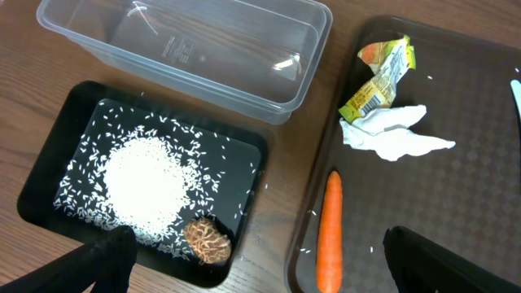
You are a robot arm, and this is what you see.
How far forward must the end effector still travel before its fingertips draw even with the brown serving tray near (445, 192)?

8.1 inches

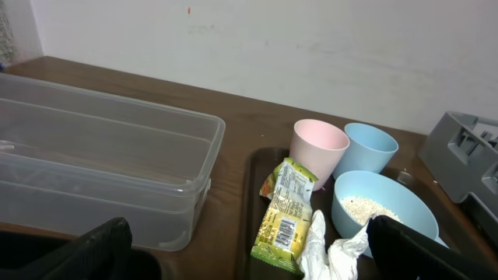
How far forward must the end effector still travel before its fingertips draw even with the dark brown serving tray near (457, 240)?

6.6 inches

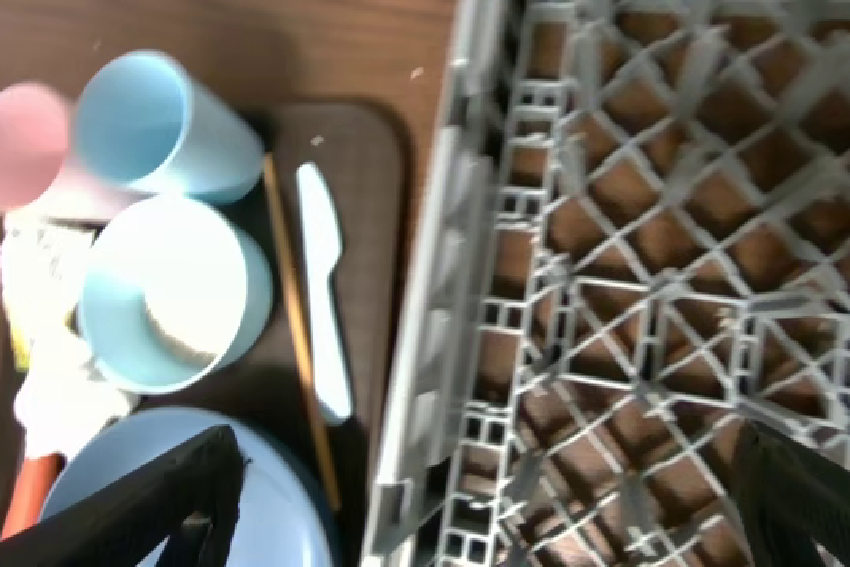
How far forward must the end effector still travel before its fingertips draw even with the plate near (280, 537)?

6.2 inches

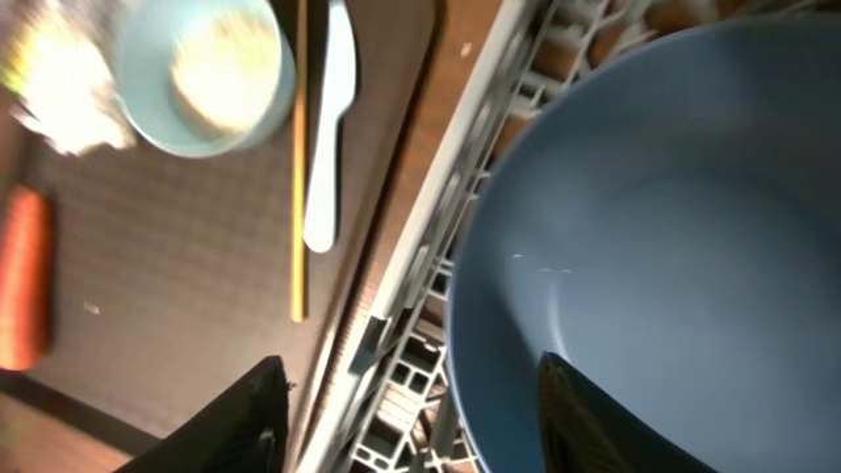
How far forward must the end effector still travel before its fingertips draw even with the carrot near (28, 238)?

8.9 inches

